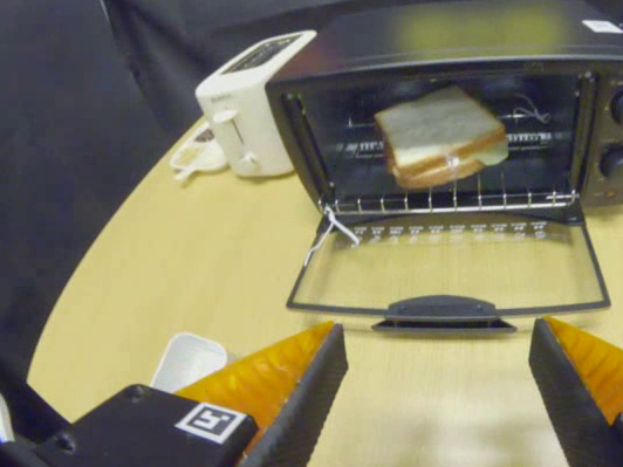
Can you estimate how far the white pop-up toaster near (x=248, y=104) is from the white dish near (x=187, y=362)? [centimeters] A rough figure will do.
The white dish near (x=187, y=362) and the white pop-up toaster near (x=248, y=104) are 33 cm apart.
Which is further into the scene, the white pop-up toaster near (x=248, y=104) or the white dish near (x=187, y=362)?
Of the white pop-up toaster near (x=248, y=104) and the white dish near (x=187, y=362), the camera is farther from the white pop-up toaster.
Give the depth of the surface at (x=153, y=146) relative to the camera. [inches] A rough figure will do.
From where the picture was taken, the surface at (x=153, y=146) is about 37 in away.
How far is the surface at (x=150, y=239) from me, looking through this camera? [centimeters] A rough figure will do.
From the viewpoint of this photo, the surface at (x=150, y=239) is 52 cm away.
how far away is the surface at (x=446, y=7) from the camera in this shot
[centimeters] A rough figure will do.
In this image, the depth of the surface at (x=446, y=7) is roughly 34 cm.
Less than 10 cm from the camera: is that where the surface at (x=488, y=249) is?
no
